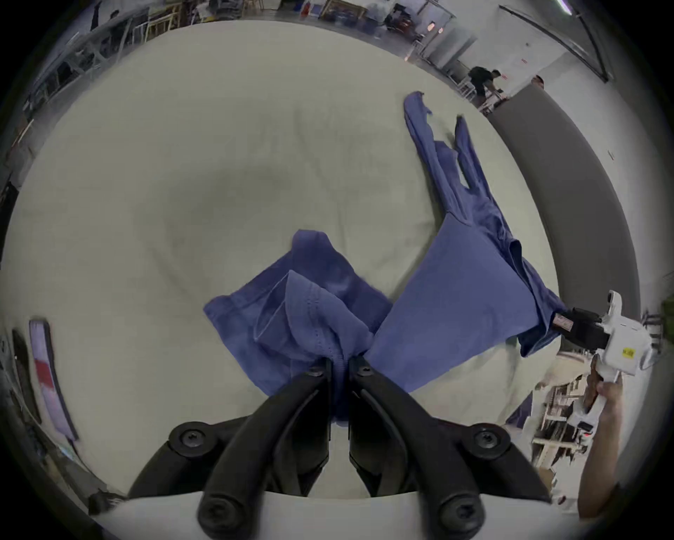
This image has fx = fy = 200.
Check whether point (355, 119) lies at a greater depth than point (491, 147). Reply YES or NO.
NO

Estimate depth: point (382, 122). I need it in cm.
29.4

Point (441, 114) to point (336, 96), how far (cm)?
38.4

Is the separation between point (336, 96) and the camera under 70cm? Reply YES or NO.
YES

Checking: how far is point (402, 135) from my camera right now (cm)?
30.6

